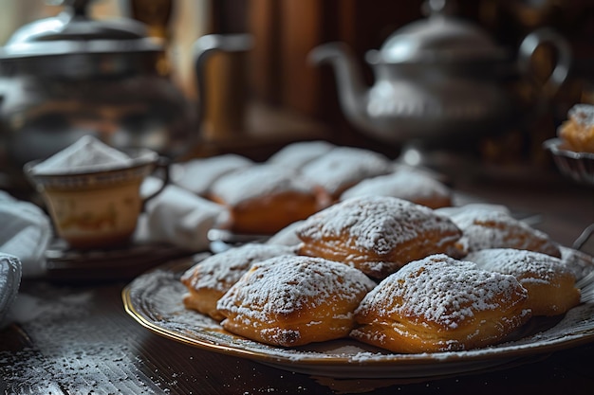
[INFO] camera depth of the white napkin seen at (x=177, y=217) (cm): 77
[INFO] d(the stack of pastries seen at (x=390, y=279), the white napkin seen at (x=177, y=217)) (cm): 23
[INFO] camera range to pixel (x=418, y=232) (cm): 62
[INFO] the stack of pastries seen at (x=390, y=279) z distance from camera (cm): 58
[INFO] distance from camera to the small cup seen at (x=97, y=200) (cm): 74
